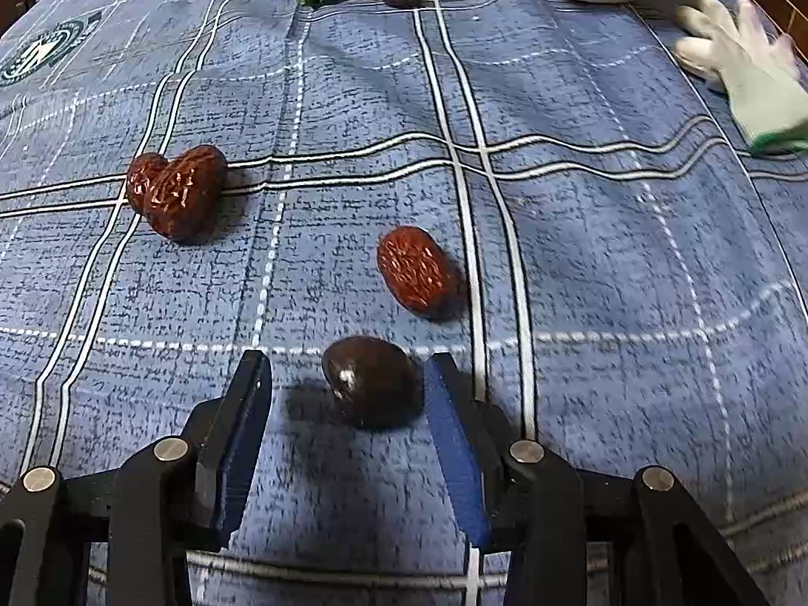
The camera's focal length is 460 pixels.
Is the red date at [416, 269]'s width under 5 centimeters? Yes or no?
Yes.
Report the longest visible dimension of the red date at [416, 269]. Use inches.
1.4 inches.
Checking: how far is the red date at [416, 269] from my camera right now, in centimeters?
13.6 centimeters.
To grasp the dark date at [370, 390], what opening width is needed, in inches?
1.0 inches.
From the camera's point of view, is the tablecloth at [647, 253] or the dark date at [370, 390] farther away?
The tablecloth.
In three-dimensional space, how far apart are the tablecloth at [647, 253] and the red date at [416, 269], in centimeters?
8.8 centimeters.
